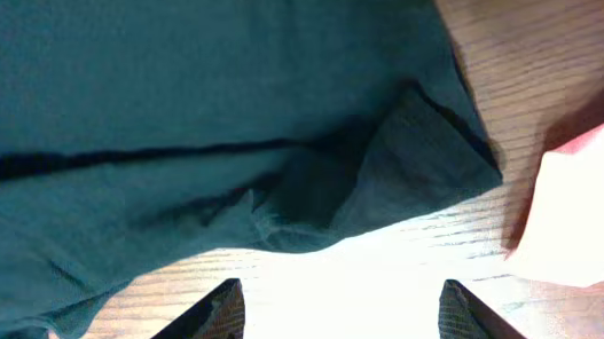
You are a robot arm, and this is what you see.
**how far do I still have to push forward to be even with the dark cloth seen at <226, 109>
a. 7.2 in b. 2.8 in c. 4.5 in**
c.

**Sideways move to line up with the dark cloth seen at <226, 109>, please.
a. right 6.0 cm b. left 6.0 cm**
b.

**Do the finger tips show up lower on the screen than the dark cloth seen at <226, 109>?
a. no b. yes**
b.

